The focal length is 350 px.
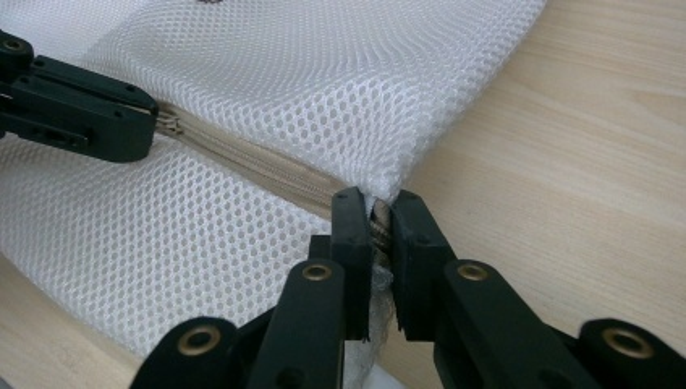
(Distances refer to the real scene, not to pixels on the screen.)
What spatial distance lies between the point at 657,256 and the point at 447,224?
86 millimetres

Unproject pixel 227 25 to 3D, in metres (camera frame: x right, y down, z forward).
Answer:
(-0.067, -0.099, 0.205)

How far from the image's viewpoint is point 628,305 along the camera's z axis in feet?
0.46

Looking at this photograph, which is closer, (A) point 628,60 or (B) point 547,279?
(B) point 547,279

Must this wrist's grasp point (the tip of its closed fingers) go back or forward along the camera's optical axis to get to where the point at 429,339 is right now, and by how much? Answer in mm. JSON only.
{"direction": "back", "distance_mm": 34}

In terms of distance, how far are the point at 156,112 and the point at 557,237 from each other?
7.25 inches

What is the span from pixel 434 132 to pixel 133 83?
0.15 m

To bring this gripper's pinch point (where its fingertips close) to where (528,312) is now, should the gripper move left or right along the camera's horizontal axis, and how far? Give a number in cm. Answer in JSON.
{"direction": "right", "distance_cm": 2.2}

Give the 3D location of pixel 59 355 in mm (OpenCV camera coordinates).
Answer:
(-132, 75, 163)

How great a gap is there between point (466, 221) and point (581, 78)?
0.339 feet

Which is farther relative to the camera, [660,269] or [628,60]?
[628,60]

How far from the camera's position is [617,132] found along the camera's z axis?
0.559 feet

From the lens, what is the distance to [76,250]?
0.15 m

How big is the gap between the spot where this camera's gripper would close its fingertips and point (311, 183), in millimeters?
28

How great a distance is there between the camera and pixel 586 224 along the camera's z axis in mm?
156

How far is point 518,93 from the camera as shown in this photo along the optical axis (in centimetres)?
18.8

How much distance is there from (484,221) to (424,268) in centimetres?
10.0

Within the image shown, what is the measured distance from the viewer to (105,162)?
0.16 meters

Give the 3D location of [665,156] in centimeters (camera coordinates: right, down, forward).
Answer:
(15.1, -1.8, 16.2)

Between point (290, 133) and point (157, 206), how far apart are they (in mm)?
68

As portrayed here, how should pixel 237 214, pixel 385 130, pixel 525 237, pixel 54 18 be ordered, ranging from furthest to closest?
pixel 54 18, pixel 525 237, pixel 237 214, pixel 385 130

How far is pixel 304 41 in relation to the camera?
18.9 centimetres

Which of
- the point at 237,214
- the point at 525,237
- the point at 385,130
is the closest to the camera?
the point at 385,130

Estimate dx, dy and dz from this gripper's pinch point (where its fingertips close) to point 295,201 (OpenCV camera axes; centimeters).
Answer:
(-2.6, -0.6, 1.9)

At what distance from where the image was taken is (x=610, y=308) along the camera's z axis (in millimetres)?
142

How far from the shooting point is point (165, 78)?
0.537 feet

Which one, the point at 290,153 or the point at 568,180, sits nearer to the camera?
the point at 290,153
